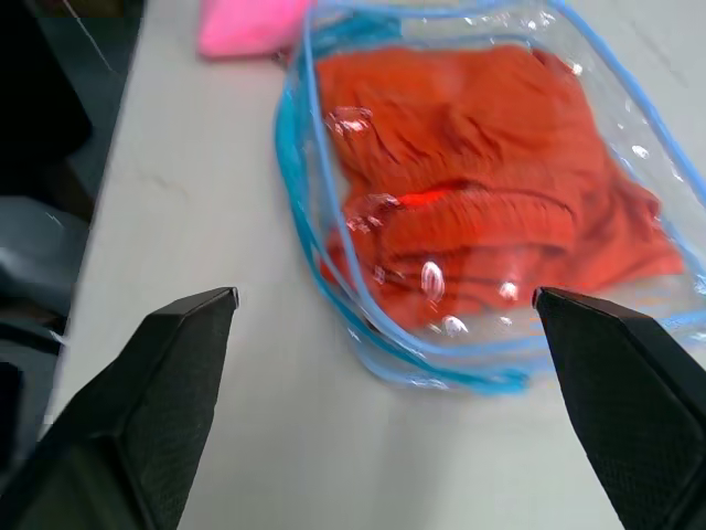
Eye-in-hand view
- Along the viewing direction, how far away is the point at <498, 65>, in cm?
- ~25.8 cm
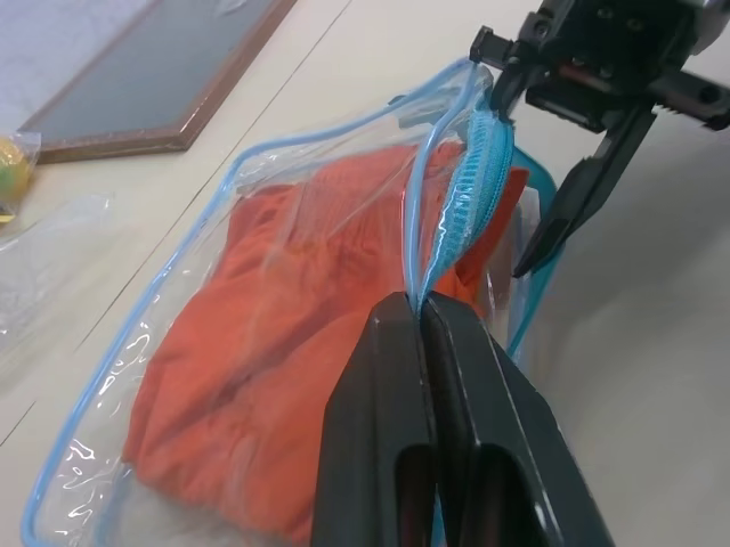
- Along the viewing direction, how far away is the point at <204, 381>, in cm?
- ~19.4 cm
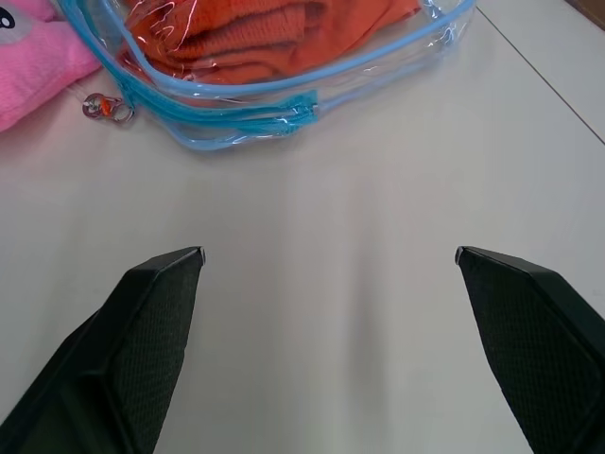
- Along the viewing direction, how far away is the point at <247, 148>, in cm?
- ~19.9 cm
